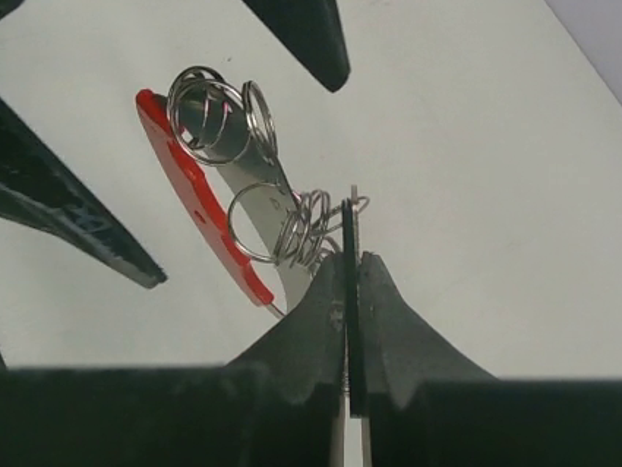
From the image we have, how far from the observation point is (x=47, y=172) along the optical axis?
0.13m

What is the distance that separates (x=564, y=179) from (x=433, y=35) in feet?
0.73

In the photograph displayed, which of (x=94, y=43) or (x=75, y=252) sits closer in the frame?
(x=75, y=252)

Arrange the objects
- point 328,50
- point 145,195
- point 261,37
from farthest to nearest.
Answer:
point 261,37, point 145,195, point 328,50

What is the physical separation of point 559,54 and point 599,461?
0.76 m

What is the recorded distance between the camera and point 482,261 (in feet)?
1.83

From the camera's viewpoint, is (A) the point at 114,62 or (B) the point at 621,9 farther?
(B) the point at 621,9

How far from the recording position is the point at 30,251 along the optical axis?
465 millimetres

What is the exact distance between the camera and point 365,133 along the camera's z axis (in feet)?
1.89

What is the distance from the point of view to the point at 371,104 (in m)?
0.59

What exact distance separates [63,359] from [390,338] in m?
0.41

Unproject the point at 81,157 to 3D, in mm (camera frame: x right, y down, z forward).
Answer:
(-195, -65, 499)

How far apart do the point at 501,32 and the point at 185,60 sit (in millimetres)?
383

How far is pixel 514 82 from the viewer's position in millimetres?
649

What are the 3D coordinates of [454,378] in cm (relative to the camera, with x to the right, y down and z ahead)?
(1.9, 1.9, 7.5)

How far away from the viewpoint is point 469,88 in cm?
62.9

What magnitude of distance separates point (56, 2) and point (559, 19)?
59.3 centimetres

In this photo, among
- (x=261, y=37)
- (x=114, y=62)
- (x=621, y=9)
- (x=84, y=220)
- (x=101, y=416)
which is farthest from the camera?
(x=621, y=9)

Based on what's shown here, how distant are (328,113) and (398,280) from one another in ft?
0.60

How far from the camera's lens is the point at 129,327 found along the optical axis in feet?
1.52

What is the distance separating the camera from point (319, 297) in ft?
0.36

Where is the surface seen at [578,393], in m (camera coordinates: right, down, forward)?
(0.016, 0.009, 0.033)
